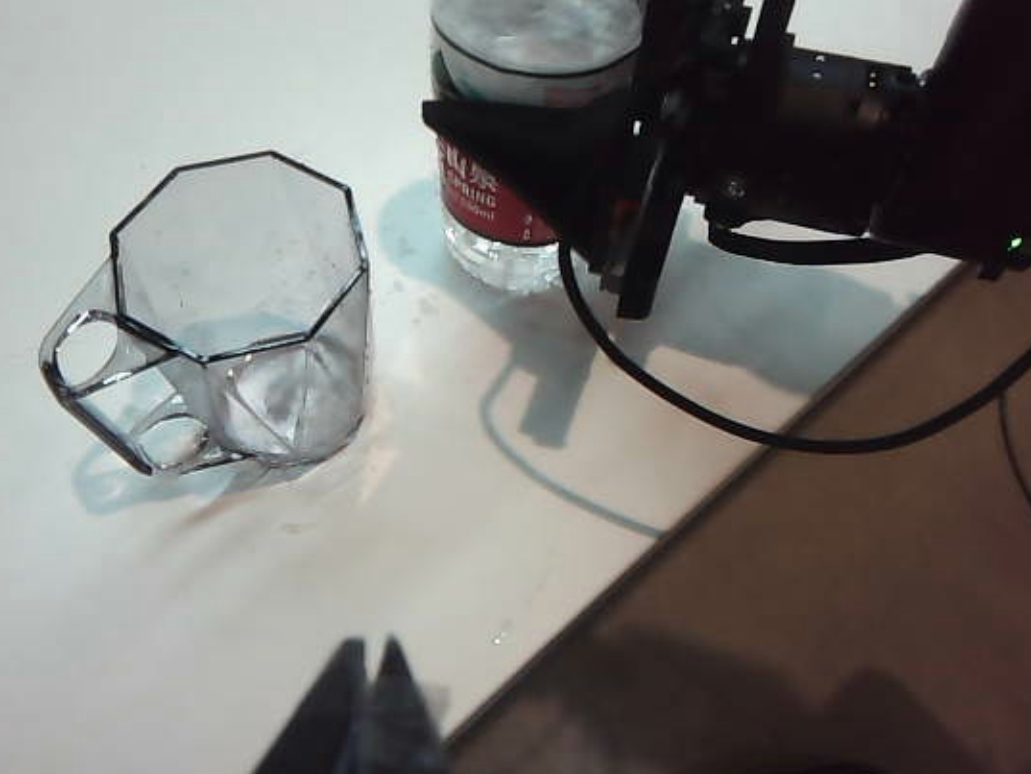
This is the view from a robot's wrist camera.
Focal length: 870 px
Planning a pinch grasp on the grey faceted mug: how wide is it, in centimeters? 9.3 cm
